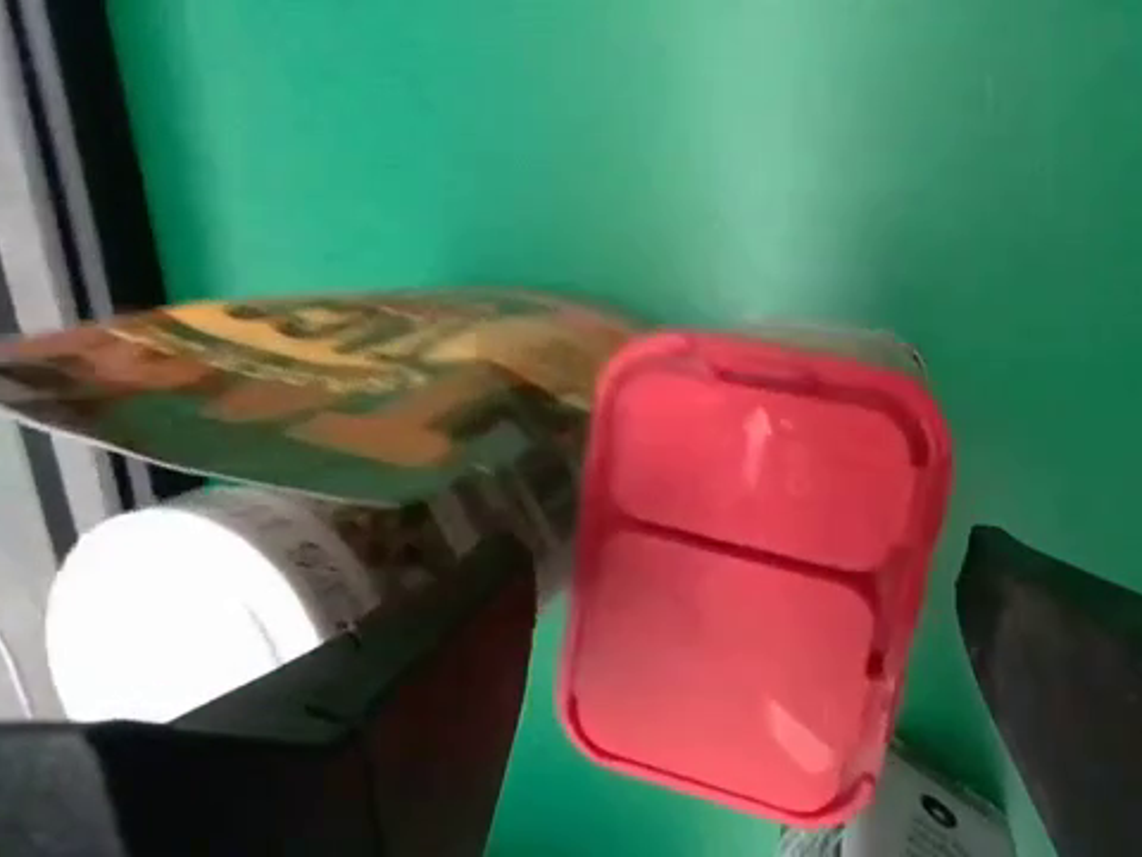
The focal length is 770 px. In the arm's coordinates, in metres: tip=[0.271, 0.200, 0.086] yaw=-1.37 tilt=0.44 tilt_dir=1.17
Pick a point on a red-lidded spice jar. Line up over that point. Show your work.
Red-lidded spice jar: pixel (753, 572)
Spot straight below the gripper: (745, 570)
Error right in the image ≈ 0.004 m
Error up in the image ≈ 0.002 m
Image right, in the arm's axes = (cos(yaw), sin(yaw)) = (cos(-1.37), sin(-1.37)) = (0.199, -0.980)
Image up, in the arm's axes = (-sin(yaw), cos(yaw)) = (0.980, 0.199)
Move = error right × image right + error up × image up = 0.004 × (0.199, -0.980) + 0.002 × (0.980, 0.199) = (0.003, -0.004) m
Target = tip + move = (0.271, 0.200) + (0.003, -0.004) = (0.274, 0.196) m
Distance to move = √(0.003² + (-0.004)²) = 0.005 m
Lined up before the move (within 0.02 m)? 0.005 < 0.02, so yes
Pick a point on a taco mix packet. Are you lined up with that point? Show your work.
Taco mix packet: pixel (358, 391)
Spot straight below the gripper: (745, 570)
Error right in the image ≈ -0.039 m
Error up in the image ≈ 0.026 m
Image right, in the arm's axes = (cos(yaw), sin(yaw)) = (cos(-1.37), sin(-1.37)) = (0.199, -0.980)
Image up, in the arm's axes = (-sin(yaw), cos(yaw)) = (0.980, 0.199)
Move = error right × image right + error up × image up = -0.039 × (0.199, -0.980) + 0.026 × (0.980, 0.199) = (0.018, 0.043) m
Target = tip + move = (0.271, 0.200) + (0.018, 0.043) = (0.289, 0.243) m
Distance to move = √(0.018² + 0.043²) = 0.047 m
Lined up (within 0.02 m)? 0.047 ≥ 0.02, so no
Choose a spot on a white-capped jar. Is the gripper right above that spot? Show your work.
White-capped jar: pixel (189, 624)
Spot straight below the gripper: (745, 570)
Error right in the image ≈ -0.054 m
Error up in the image ≈ 0.000 m
Image right, in the arm's axes = (cos(yaw), sin(yaw)) = (cos(-1.37), sin(-1.37)) = (0.199, -0.980)
Image up, in the arm's axes = (-sin(yaw), cos(yaw)) = (0.980, 0.199)
Move = error right × image right + error up × image up = -0.054 × (0.199, -0.980) + 0.000 × (0.980, 0.199) = (-0.011, 0.053) m
Target = tip + move = (0.271, 0.200) + (-0.011, 0.053) = (0.260, 0.253) m
Distance to move = √((-0.011)² + 0.053²) = 0.054 m
Lined up (within 0.02 m)? 0.054 ≥ 0.02, so no
